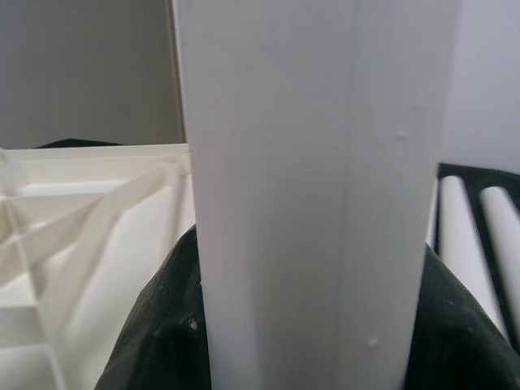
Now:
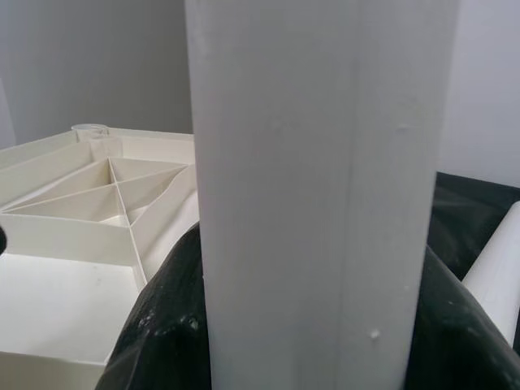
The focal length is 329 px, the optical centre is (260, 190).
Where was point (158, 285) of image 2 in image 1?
on the gripper
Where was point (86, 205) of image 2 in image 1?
out of view
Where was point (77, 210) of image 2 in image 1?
out of view
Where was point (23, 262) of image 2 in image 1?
out of view
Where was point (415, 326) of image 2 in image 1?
on the gripper
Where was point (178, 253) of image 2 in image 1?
on the gripper
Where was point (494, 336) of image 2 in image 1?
on the gripper
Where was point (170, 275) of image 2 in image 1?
on the gripper
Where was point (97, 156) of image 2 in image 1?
out of view
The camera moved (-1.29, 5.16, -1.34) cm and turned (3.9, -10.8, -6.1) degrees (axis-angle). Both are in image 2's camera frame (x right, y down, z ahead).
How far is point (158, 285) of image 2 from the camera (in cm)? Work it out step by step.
In image 1: it moves with the camera, so can't triangulate
Depth by eye ≈ 6.3 cm
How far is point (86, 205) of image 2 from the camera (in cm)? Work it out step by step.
In image 1: out of view, so can't triangulate
Depth by eye ≈ 34.8 cm
